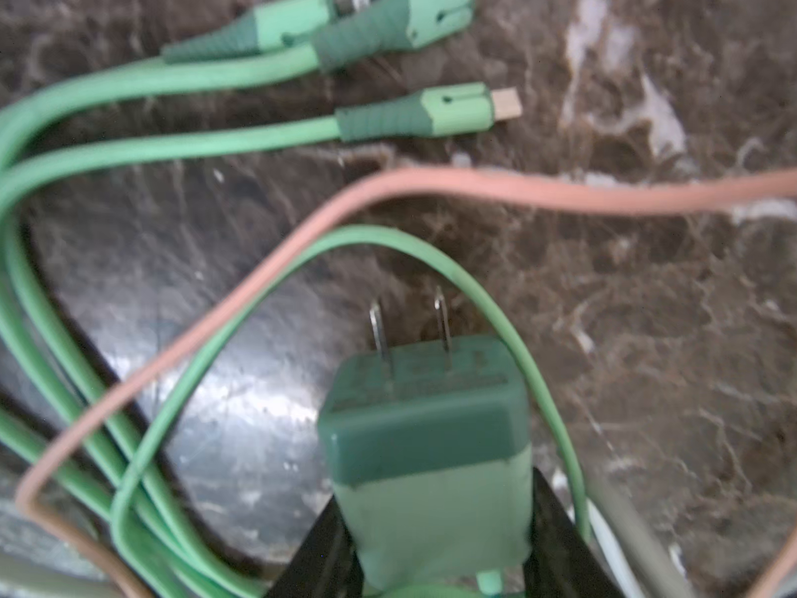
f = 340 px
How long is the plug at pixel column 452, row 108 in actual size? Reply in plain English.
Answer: In the real world, the longest dimension of the plug at pixel column 452, row 108 is about 39mm.
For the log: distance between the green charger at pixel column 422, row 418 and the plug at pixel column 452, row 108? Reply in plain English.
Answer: The direct distance between the green charger at pixel column 422, row 418 and the plug at pixel column 452, row 108 works out to 59mm.
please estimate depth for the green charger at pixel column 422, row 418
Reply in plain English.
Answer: The distance from the camera to the green charger at pixel column 422, row 418 comes out to 63mm.
